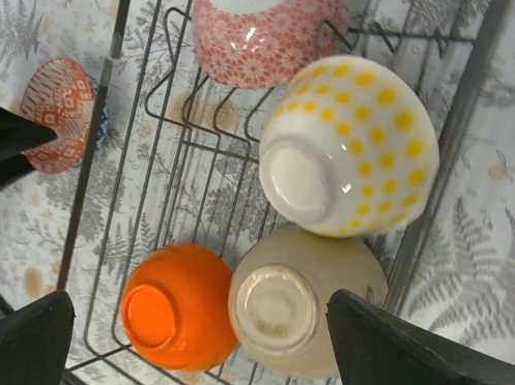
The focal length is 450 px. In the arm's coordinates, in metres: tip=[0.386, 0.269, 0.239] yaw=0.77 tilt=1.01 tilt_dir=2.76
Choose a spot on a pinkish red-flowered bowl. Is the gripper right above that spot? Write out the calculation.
Pinkish red-flowered bowl: pixel (257, 24)
Going straight down, the gripper lands at: (343, 270)
Gap right in the picture ~ -0.041 m
Gap up in the picture ~ 0.157 m
Picture right, in the arm's axes = (cos(yaw), sin(yaw)) = (cos(0.77), sin(0.77)) = (0.718, 0.696)
Picture up, in the arm's axes = (-sin(yaw), cos(yaw)) = (-0.696, 0.718)
Move = gap right * picture right + gap up * picture up = -0.041 * (0.718, 0.696) + 0.157 * (-0.696, 0.718) = (-0.139, 0.084) m
Target = tip + move = (0.386, 0.269) + (-0.139, 0.084) = (0.247, 0.353) m
Length of the move = sqrt((-0.139)**2 + 0.084**2) = 0.162 m
Lined up (within 0.02 m)? 0.162 >= 0.02, so no
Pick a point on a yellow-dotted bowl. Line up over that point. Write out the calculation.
Yellow-dotted bowl: pixel (348, 146)
Going straight down, the gripper lands at: (343, 270)
Gap right in the picture ~ 0.017 m
Gap up in the picture ~ 0.070 m
Picture right, in the arm's axes = (cos(yaw), sin(yaw)) = (cos(0.77), sin(0.77)) = (0.718, 0.696)
Picture up, in the arm's axes = (-sin(yaw), cos(yaw)) = (-0.696, 0.718)
Move = gap right * picture right + gap up * picture up = 0.017 * (0.718, 0.696) + 0.070 * (-0.696, 0.718) = (-0.037, 0.062) m
Target = tip + move = (0.386, 0.269) + (-0.037, 0.062) = (0.349, 0.331) m
Length of the move = sqrt((-0.037)**2 + 0.062**2) = 0.072 m
Lined up to begin with (within 0.02 m)? 0.072 >= 0.02, so no
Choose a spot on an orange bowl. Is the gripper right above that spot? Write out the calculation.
Orange bowl: pixel (174, 298)
Going straight down, the gripper lands at: (343, 270)
Gap right in the picture ~ -0.130 m
Gap up in the picture ~ -0.025 m
Picture right, in the arm's axes = (cos(yaw), sin(yaw)) = (cos(0.77), sin(0.77)) = (0.718, 0.696)
Picture up, in the arm's axes = (-sin(yaw), cos(yaw)) = (-0.696, 0.718)
Move = gap right * picture right + gap up * picture up = -0.130 * (0.718, 0.696) + (-0.025) * (-0.696, 0.718) = (-0.076, -0.108) m
Target = tip + move = (0.386, 0.269) + (-0.076, -0.108) = (0.310, 0.161) m
Length of the move = sqrt((-0.076)**2 + (-0.108)**2) = 0.132 m
Lined up (within 0.02 m)? 0.132 >= 0.02, so no
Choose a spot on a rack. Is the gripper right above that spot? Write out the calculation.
Rack: pixel (183, 190)
Going straight down, the gripper lands at: (343, 270)
Gap right in the picture ~ -0.174 m
Gap up in the picture ~ 0.071 m
Picture right, in the arm's axes = (cos(yaw), sin(yaw)) = (cos(0.77), sin(0.77)) = (0.718, 0.696)
Picture up, in the arm's axes = (-sin(yaw), cos(yaw)) = (-0.696, 0.718)
Move = gap right * picture right + gap up * picture up = -0.174 * (0.718, 0.696) + 0.071 * (-0.696, 0.718) = (-0.174, -0.070) m
Target = tip + move = (0.386, 0.269) + (-0.174, -0.070) = (0.212, 0.199) m
Length of the move = sqrt((-0.174)**2 + (-0.070)**2) = 0.188 m
Lined up (within 0.02 m)? 0.188 >= 0.02, so no
